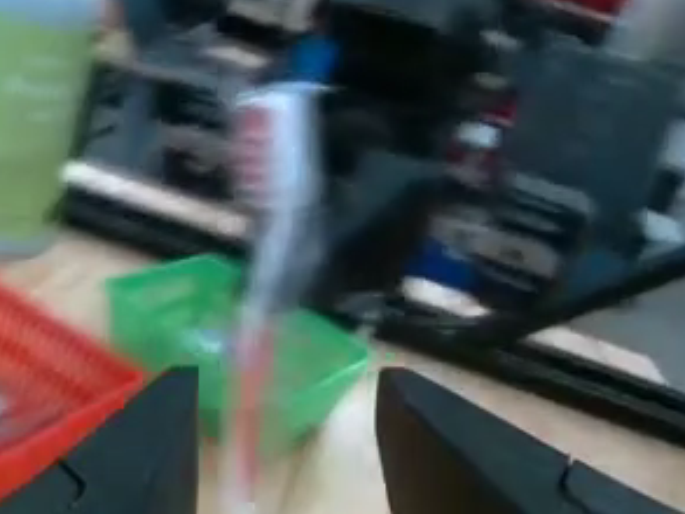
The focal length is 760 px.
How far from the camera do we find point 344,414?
1.727ft

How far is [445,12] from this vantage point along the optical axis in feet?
0.961

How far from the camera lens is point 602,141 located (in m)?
3.058

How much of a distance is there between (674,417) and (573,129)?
252.6 cm

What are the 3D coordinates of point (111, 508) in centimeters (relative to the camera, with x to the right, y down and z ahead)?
(-2.0, 2.2, 6.4)

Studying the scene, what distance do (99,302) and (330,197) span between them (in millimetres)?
321

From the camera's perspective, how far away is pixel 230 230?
0.759m

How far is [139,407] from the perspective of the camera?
8.8 cm

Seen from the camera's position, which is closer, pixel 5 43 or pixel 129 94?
pixel 5 43

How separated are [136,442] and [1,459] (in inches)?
10.07

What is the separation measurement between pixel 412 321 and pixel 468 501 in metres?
0.588

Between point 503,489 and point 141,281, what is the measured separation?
17.47 inches

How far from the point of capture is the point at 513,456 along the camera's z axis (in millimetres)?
79

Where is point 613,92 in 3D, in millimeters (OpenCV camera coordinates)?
(1001, -619, 3053)

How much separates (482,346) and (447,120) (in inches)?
15.03

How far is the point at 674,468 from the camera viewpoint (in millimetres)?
628

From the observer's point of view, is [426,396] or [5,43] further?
[5,43]

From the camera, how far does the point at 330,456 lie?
0.477 metres

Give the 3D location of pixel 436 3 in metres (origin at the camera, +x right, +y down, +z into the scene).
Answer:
(0.034, -0.095, 0.296)

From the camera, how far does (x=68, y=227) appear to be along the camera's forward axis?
654 millimetres

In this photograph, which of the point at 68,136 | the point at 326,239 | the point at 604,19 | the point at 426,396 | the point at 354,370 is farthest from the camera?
the point at 604,19

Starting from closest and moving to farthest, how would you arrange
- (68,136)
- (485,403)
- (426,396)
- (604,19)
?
(426,396) < (68,136) < (485,403) < (604,19)

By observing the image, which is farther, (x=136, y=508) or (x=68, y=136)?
(x=68, y=136)
